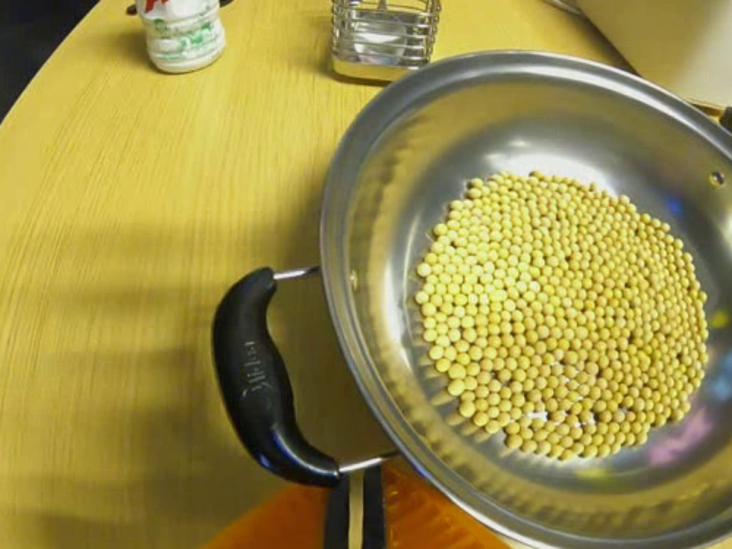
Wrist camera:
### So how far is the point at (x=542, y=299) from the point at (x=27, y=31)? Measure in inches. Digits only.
30.4

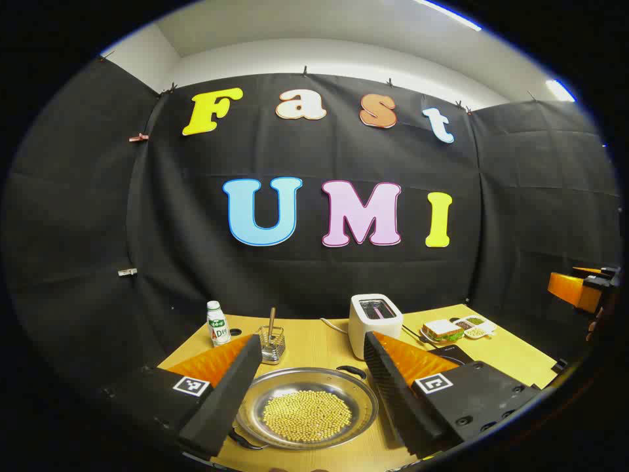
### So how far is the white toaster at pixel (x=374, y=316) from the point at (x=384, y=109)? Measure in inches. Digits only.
42.9

